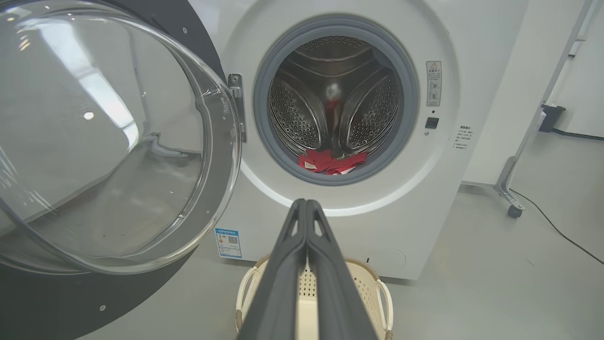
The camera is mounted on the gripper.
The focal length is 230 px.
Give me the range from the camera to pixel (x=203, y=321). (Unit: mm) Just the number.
455
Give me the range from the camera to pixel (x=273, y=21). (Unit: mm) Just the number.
357
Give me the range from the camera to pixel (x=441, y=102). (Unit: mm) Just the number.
401
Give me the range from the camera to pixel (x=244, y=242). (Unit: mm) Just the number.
574
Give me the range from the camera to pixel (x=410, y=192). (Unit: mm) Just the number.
476
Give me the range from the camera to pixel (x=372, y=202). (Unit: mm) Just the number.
501
